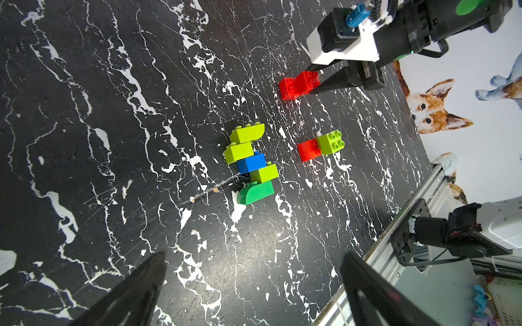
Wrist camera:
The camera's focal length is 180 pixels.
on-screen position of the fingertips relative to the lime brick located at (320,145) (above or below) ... Below.
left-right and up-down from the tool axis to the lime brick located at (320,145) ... 0.114 m right, 0.035 m down.
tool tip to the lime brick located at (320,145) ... 0.259 m.
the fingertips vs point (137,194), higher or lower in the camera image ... Lower.
